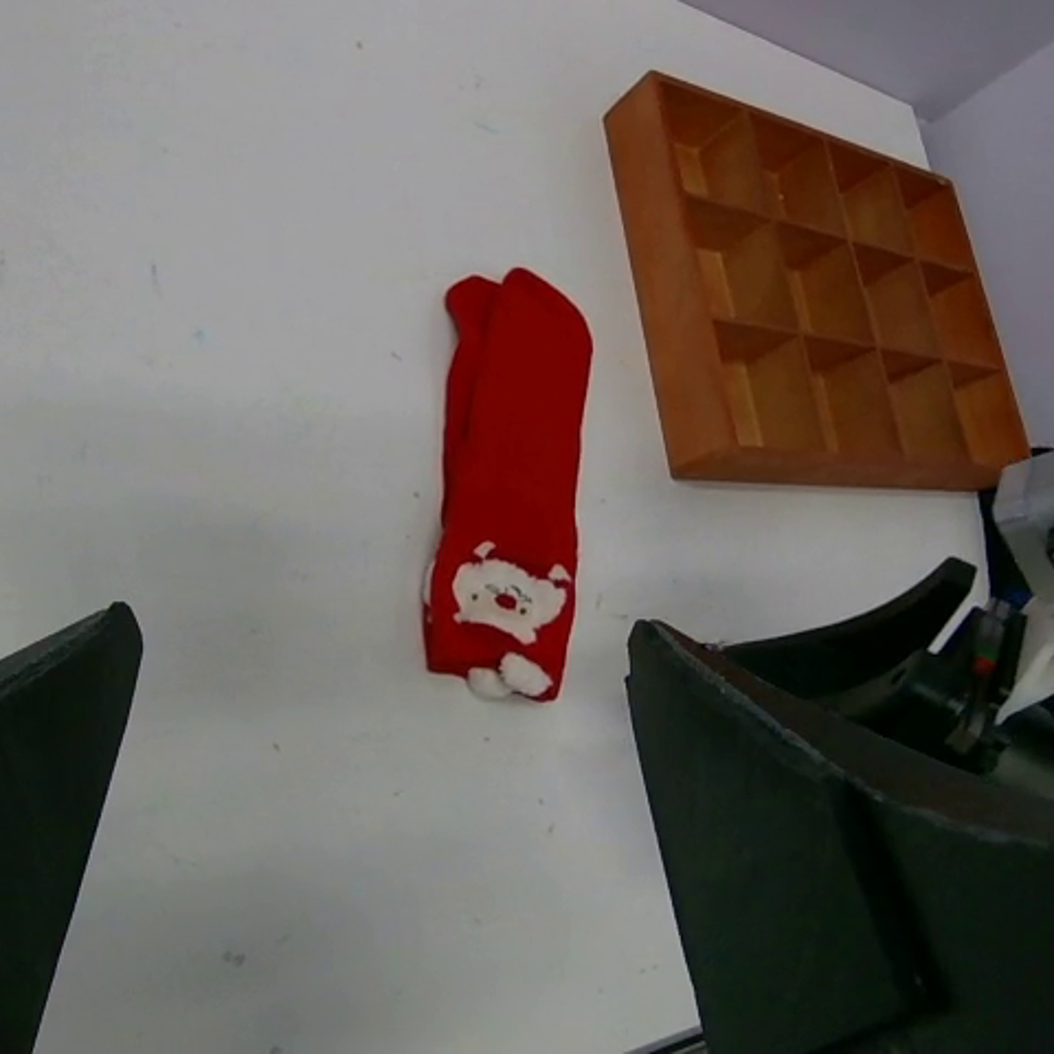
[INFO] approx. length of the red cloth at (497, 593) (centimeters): 23.5
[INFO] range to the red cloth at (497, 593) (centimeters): 43.1
